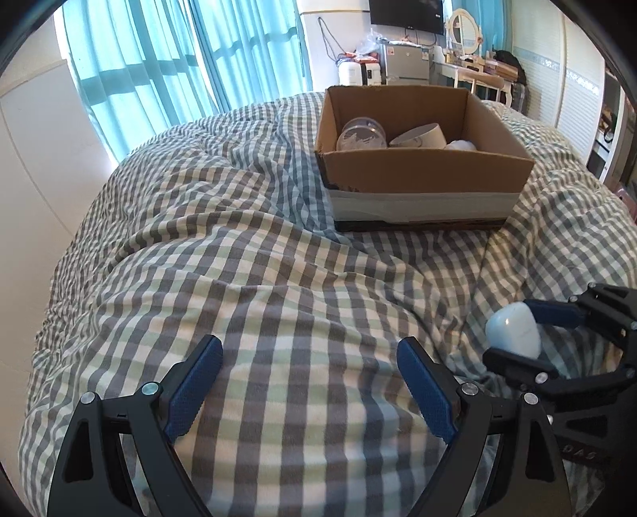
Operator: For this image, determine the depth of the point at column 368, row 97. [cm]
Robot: The depth is 27.1 cm.
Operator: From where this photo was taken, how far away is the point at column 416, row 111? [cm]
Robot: Roughly 27.6 cm.
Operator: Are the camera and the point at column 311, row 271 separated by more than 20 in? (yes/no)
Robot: No
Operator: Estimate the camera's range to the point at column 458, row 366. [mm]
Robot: Roughly 156 mm from the viewpoint.
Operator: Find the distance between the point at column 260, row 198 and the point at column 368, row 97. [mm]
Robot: I'd say 212 mm.
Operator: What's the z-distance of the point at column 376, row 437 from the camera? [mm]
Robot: It's roughly 95 mm from the lens.
